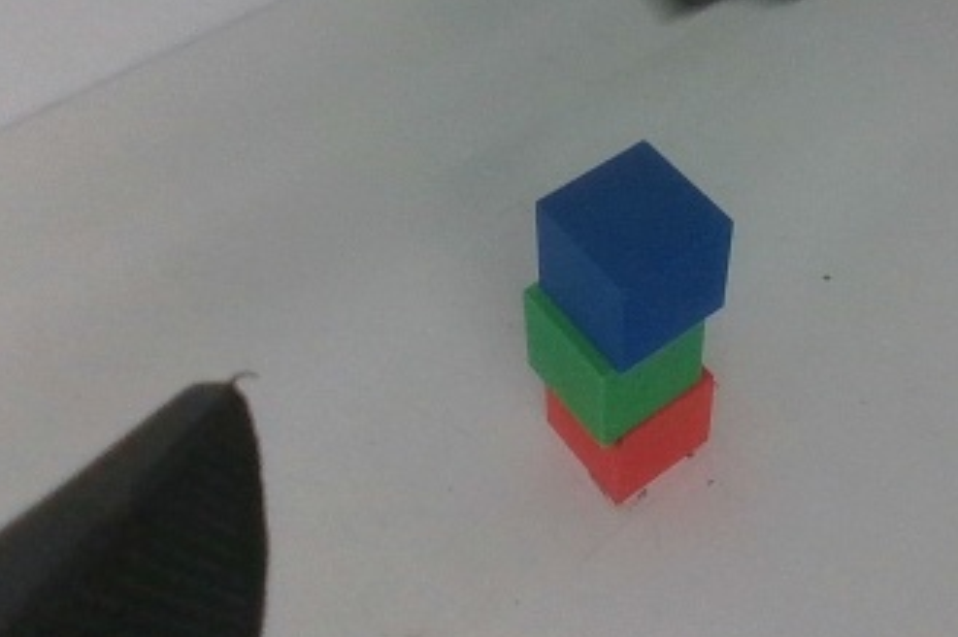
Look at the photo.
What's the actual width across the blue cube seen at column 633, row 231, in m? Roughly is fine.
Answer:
Looks like 0.07 m.
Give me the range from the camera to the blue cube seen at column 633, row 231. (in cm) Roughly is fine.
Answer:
46 cm.
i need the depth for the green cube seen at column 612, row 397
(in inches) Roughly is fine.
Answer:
I'd say 19 in.
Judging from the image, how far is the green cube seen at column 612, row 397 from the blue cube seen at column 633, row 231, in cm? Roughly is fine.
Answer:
Looks like 7 cm.
